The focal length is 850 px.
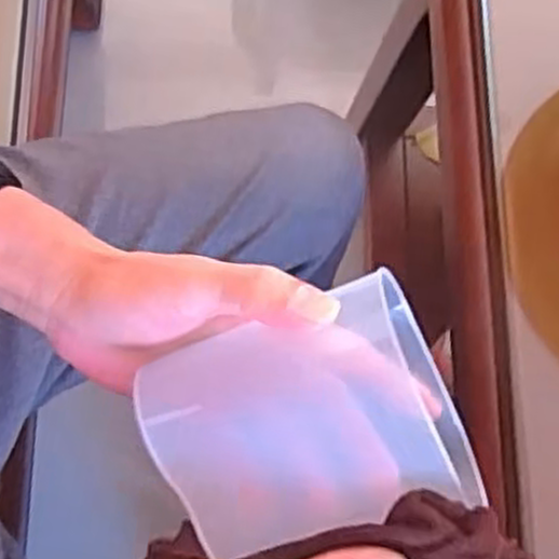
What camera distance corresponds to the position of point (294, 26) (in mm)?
1171

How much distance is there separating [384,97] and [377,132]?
0.048 metres

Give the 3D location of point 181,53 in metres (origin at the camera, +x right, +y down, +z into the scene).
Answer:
(-0.136, -0.315, 1.158)

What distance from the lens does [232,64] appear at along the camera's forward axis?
1.163 metres

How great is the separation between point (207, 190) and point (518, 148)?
0.241 metres

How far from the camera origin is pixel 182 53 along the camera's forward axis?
115.9cm

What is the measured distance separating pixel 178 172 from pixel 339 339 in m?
0.224

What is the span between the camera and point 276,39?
1.173m

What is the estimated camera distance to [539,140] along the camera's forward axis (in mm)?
646

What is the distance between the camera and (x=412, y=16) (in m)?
0.732

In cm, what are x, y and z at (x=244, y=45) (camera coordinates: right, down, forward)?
(-5.0, -32.8, 117.7)

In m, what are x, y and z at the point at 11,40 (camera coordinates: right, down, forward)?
(-0.225, -0.201, 0.682)

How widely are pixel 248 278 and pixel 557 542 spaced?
0.303 meters

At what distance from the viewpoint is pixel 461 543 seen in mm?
319

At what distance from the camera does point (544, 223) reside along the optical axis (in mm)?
628

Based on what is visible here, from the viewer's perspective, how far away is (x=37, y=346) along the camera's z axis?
531mm

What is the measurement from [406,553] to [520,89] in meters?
0.441
